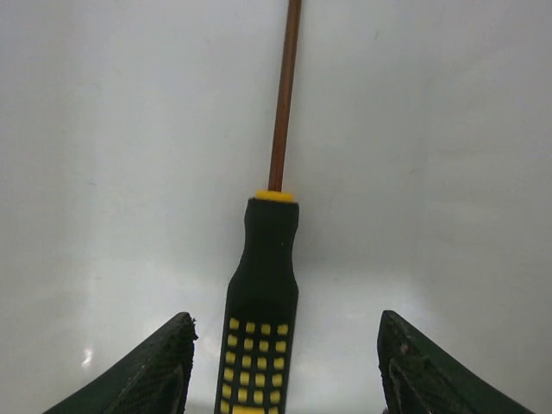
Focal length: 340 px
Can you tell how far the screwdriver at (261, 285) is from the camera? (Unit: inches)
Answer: I'd say 4.4in.
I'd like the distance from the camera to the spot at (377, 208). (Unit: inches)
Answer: The spot at (377, 208) sits about 5.2in away.
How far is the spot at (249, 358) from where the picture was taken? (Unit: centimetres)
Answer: Close to 11.0cm.
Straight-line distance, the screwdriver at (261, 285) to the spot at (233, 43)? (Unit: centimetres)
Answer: Around 9.1cm.
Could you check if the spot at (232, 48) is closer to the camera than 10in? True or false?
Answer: True.
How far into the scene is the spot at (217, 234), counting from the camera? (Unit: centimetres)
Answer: 13.5cm.
